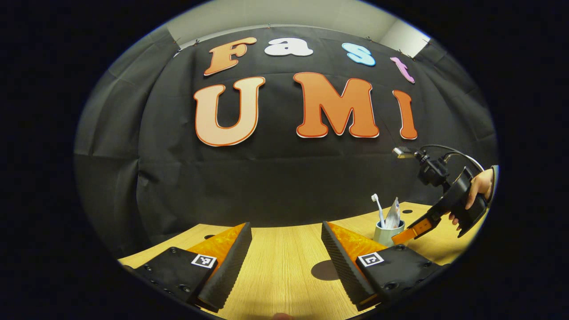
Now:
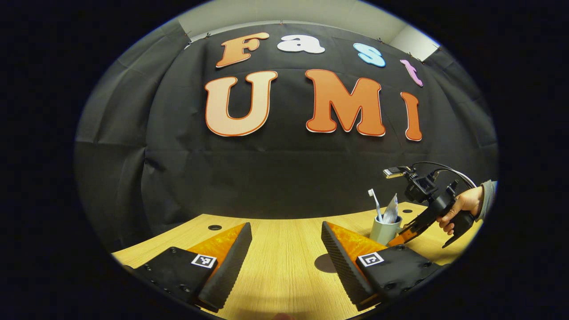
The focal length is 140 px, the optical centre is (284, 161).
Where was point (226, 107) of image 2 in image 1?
[215, 116]
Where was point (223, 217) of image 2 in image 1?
[219, 227]
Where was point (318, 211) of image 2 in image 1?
[316, 218]
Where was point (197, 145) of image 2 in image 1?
[189, 155]
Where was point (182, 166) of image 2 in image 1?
[176, 178]
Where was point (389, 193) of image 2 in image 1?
[387, 194]
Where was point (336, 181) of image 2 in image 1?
[331, 186]
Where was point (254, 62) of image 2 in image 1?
[242, 68]
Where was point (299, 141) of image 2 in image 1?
[291, 147]
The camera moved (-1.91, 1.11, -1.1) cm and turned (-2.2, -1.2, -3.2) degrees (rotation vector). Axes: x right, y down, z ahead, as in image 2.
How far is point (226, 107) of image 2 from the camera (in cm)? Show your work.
In image 1: (215, 116)
Lens distortion: too large to triangulate
Depth ≈ 52.6 cm
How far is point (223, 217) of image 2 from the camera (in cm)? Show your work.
In image 1: (219, 227)
Lens distortion: too large to triangulate
Depth ≈ 54.7 cm
